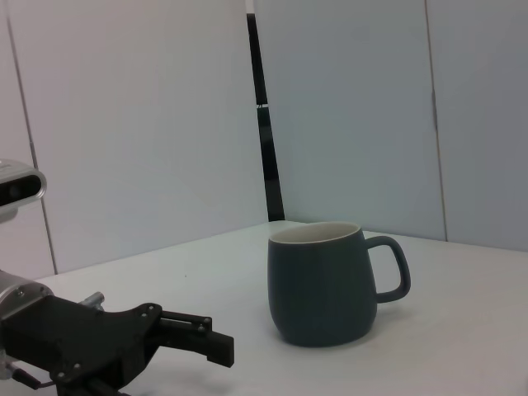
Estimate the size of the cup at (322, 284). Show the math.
True span ≈ 13.2 cm
Edges: (268, 284), (410, 284)
Span in pixels = 410 - 268 = 142 px
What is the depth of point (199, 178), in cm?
92.6
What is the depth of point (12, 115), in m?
0.76
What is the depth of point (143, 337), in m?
0.33
